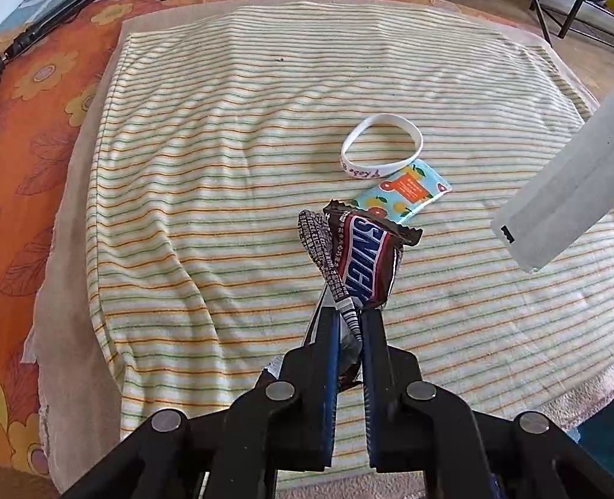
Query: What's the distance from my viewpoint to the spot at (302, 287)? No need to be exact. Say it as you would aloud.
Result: twenty-two centimetres
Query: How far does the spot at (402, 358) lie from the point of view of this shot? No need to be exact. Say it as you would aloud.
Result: nine centimetres
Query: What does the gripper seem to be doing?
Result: Picking up a wrapper
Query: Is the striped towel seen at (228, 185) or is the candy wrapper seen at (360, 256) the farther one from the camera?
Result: the striped towel
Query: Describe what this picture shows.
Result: A black two-fingered gripper reaches over a striped cloth on a table, with a Snickers wrapper at its fingertips and a colourful packet and a white band just beyond.
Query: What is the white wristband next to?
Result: The white wristband is next to a small blue packet with fruit pictures on it.
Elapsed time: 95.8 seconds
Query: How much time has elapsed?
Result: 95.8 seconds
